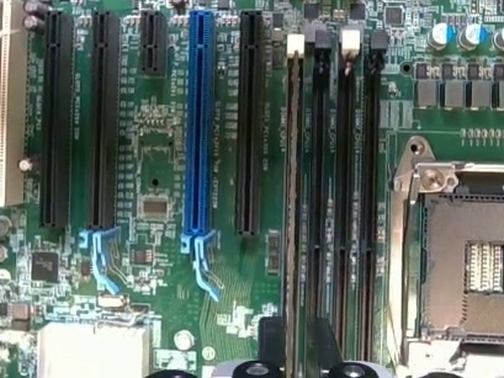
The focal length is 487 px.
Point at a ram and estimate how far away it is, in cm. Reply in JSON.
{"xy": [294, 218], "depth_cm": 19.7}
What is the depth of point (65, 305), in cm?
20.7
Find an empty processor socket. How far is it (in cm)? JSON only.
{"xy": [483, 268], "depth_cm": 19.4}
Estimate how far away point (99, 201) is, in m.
0.198
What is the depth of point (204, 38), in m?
0.195
